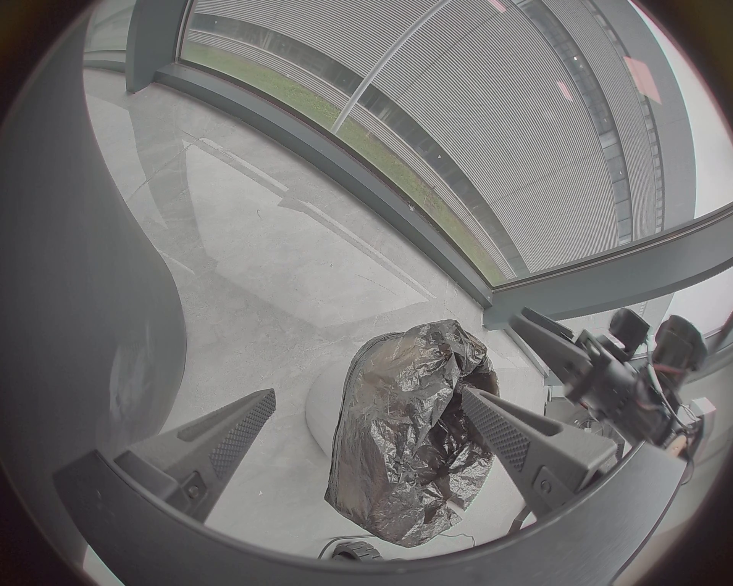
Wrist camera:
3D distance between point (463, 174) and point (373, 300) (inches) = 14.9
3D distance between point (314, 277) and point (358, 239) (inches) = 5.4
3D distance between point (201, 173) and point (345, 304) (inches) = 14.8
